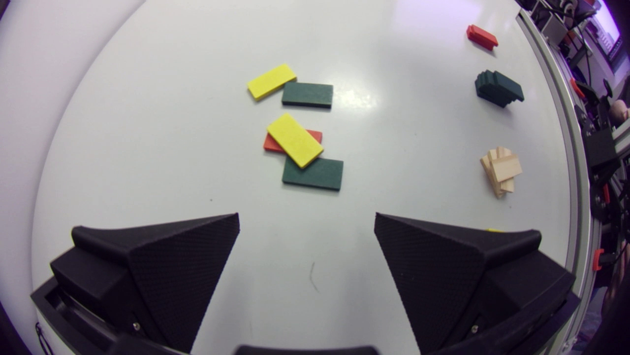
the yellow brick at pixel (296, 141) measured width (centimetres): 2.1
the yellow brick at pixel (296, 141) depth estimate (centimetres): 16.0
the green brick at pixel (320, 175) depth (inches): 6.2
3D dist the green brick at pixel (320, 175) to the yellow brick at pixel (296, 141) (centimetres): 3.0
